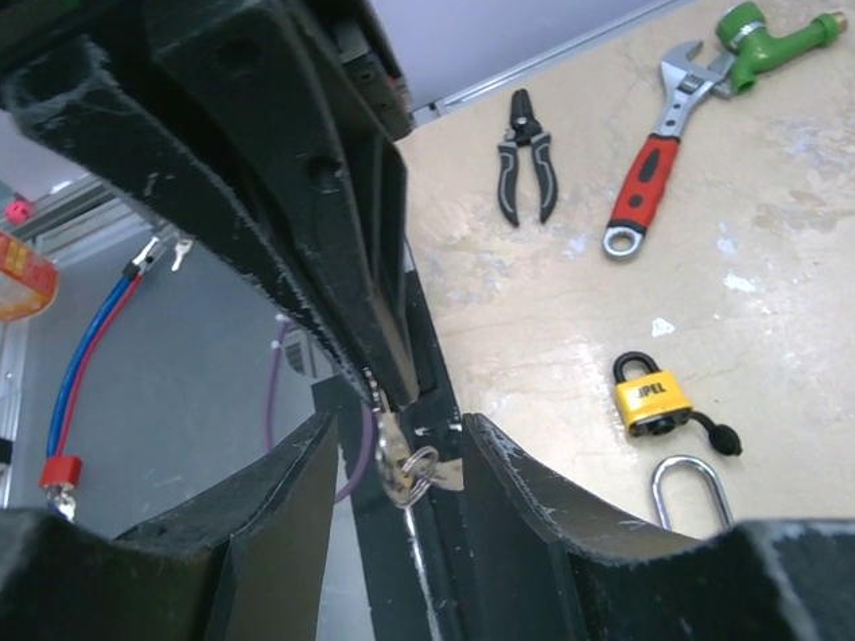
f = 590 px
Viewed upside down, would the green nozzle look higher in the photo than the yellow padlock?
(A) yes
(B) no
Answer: (B) no
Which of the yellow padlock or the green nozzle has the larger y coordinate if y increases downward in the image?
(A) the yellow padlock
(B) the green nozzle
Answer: (A) the yellow padlock
